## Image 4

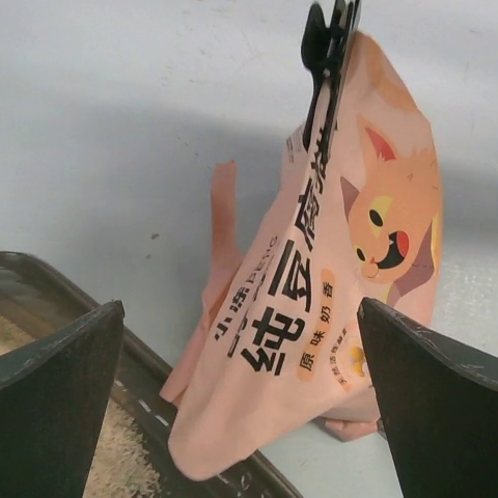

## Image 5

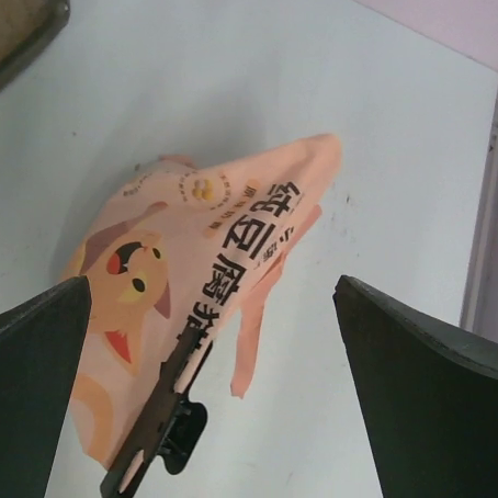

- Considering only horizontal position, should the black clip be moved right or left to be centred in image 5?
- right
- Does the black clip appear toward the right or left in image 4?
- right
